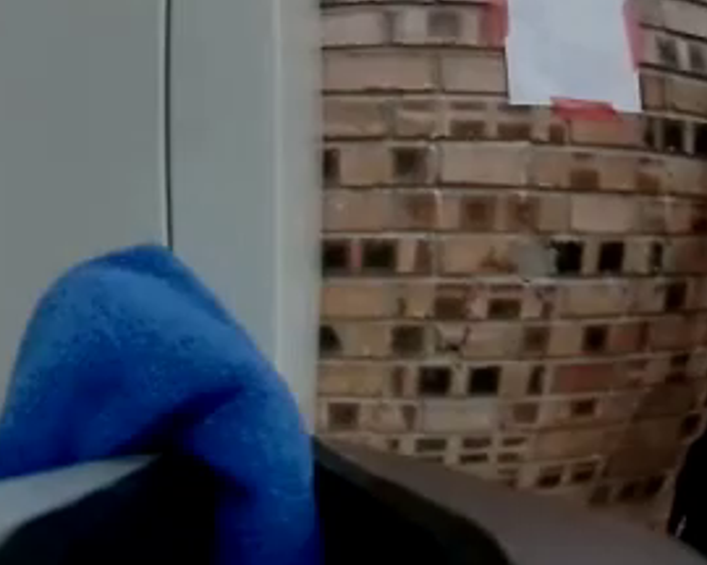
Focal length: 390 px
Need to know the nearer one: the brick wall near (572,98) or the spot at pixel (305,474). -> The spot at pixel (305,474).
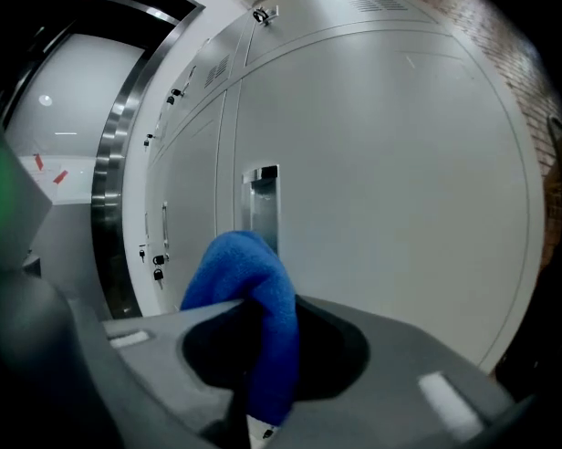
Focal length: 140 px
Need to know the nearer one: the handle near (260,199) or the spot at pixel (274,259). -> The spot at pixel (274,259).
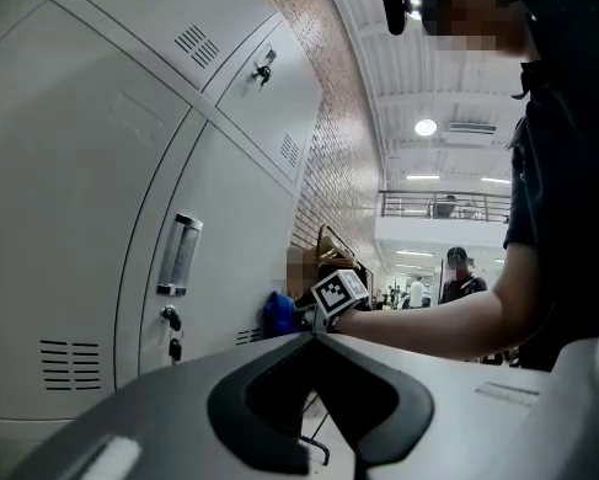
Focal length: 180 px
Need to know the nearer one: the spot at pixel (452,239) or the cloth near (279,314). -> The cloth near (279,314).
